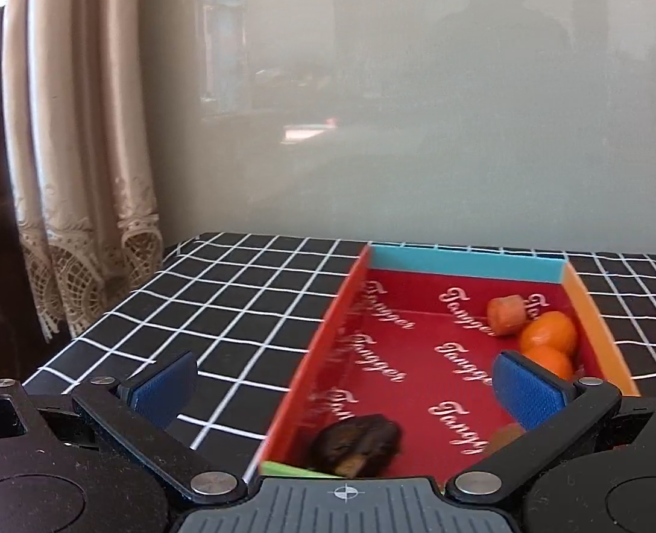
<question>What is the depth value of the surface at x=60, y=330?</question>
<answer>around 56.3 cm</answer>
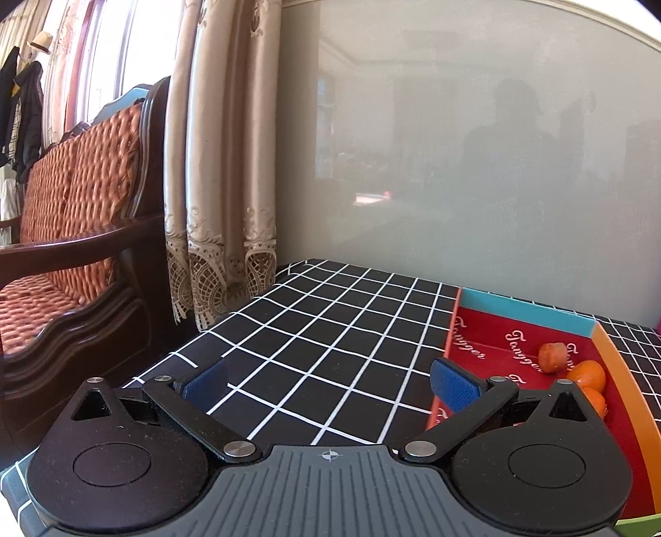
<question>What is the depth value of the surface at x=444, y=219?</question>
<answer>around 47.1 cm</answer>
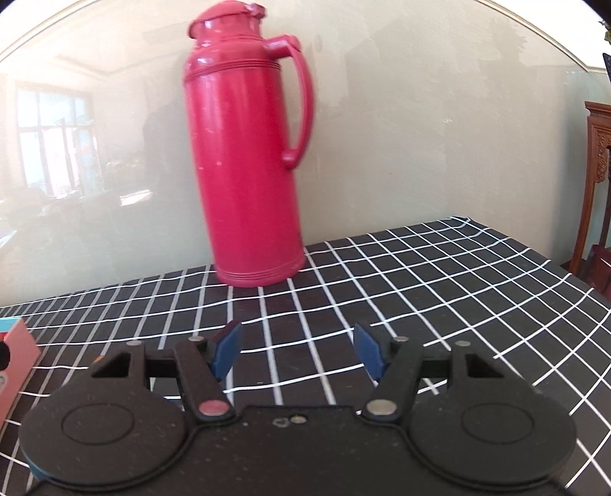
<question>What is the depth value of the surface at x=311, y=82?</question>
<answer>around 27.4 cm</answer>
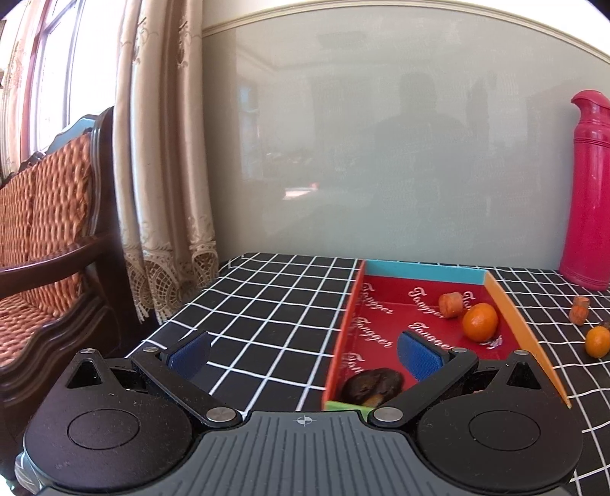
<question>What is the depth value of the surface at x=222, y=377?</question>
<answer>around 23.7 cm</answer>
